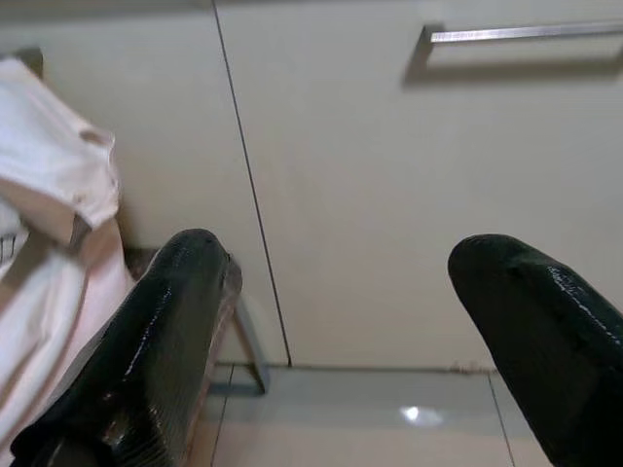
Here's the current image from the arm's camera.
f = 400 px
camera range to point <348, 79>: 39.5 centimetres
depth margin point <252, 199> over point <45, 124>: 23.7 centimetres
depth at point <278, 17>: 36.4 centimetres
